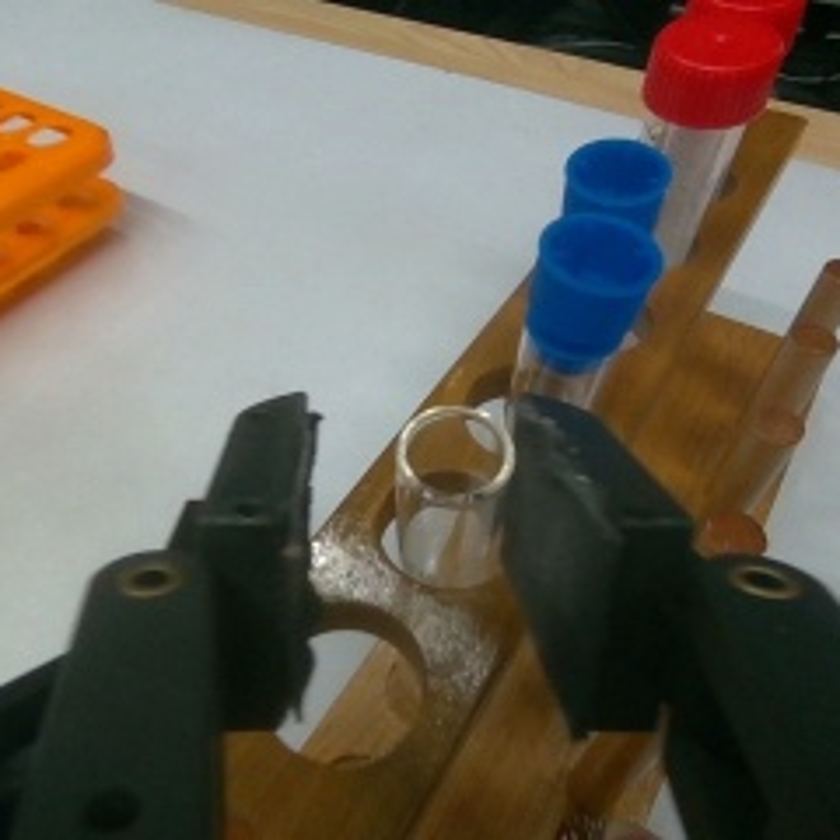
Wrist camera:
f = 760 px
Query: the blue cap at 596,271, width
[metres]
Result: About 0.014 m
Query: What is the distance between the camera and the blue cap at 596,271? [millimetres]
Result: About 103 mm
